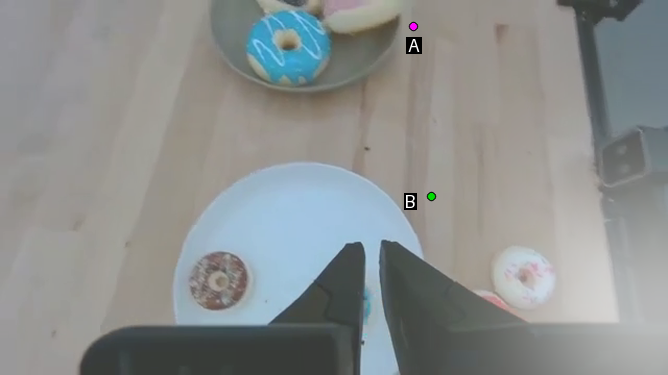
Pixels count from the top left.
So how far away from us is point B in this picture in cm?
Around 32cm

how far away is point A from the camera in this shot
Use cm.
Around 39cm

